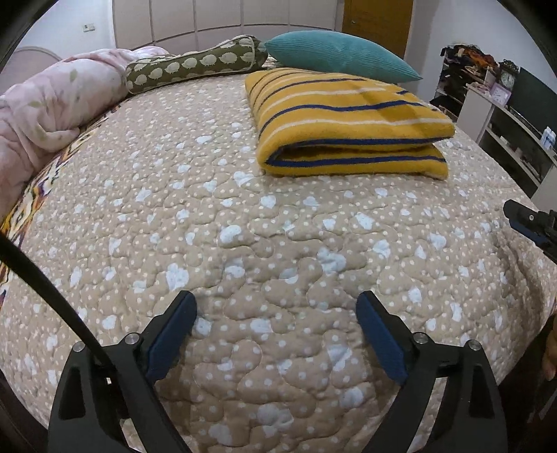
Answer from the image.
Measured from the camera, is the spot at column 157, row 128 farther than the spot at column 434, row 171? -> yes
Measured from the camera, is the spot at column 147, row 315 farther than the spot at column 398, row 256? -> no
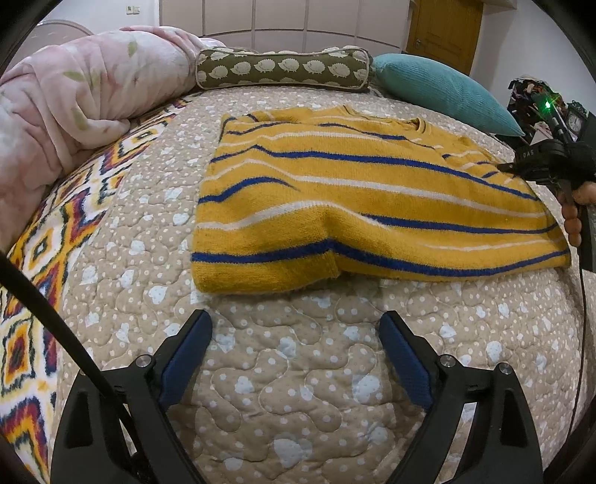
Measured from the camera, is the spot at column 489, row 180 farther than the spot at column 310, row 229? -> yes
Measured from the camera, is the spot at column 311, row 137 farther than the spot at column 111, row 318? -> yes
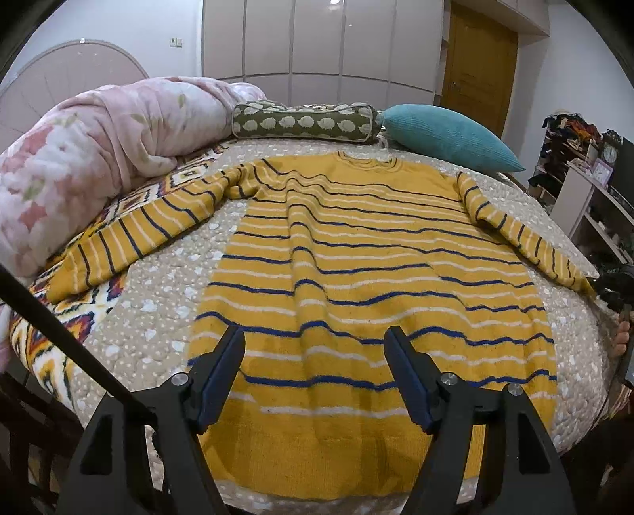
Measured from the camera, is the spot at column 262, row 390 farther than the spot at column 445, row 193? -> no
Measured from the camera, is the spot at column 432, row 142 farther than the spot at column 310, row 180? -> yes
